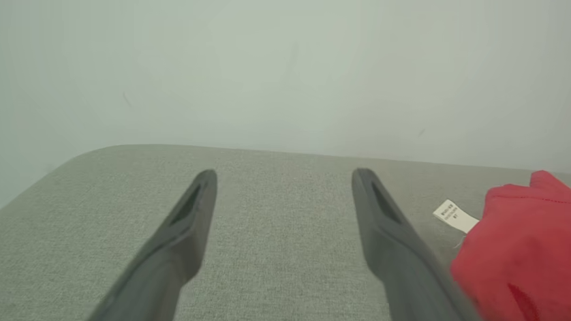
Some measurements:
Operator: Is the spot at (10,170) nearer the camera than the spot at (87,247), or is it the reverse?
Robot: The spot at (87,247)
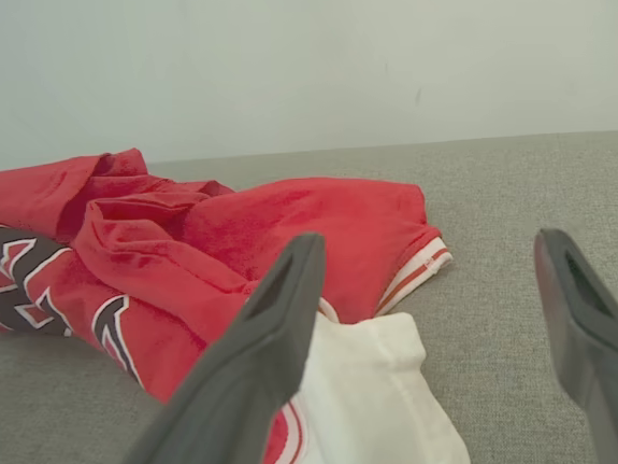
Operator: Is the spot at (614,182) nearer the camera than the spot at (290,128), or is it the reverse?
Robot: The spot at (614,182)
